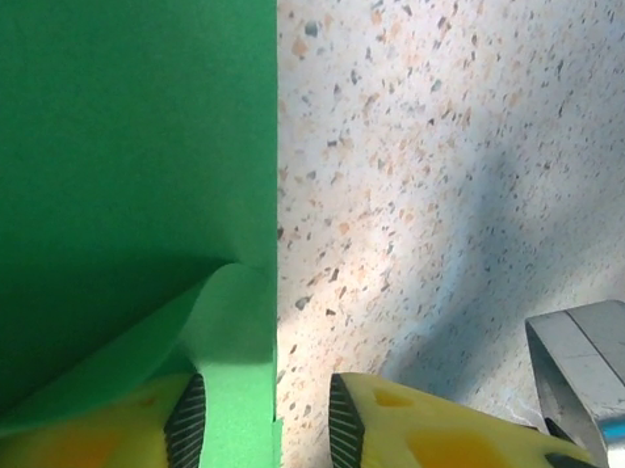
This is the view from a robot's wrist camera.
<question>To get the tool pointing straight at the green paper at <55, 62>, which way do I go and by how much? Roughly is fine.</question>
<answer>Shift 0.02 metres to the left and 0.06 metres up.</answer>
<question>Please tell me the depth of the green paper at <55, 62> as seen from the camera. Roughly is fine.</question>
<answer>That's 0.05 metres.</answer>
